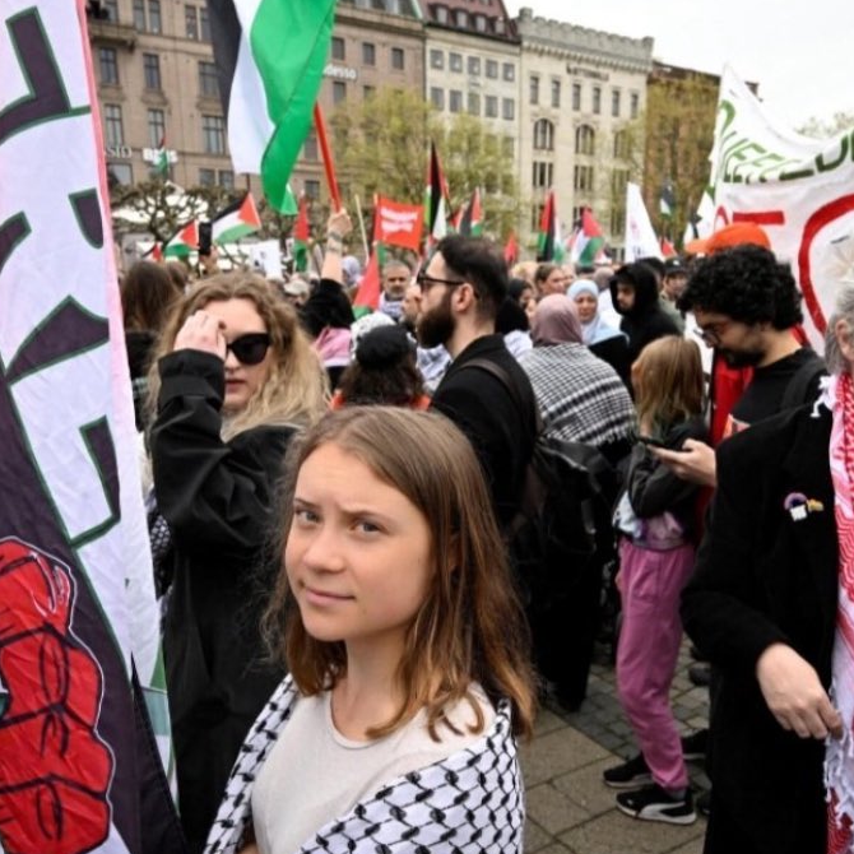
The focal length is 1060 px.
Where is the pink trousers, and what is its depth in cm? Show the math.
Pixel: (653, 653)
Opposite edges: (646, 548), (664, 788)
Apparent size = sqrt((664 - 646)**2 + (788 - 548)**2) = 241 px
Physical size ~ 74.9 cm
Distance = focal length * physical size / apparent size = 1060 * 74.9 / 241 = 329.4 cm
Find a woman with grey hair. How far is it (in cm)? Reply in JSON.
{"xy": [839, 677], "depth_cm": 197.2}
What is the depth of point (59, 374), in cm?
140.6
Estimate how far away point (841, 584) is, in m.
1.955
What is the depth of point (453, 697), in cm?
158.2
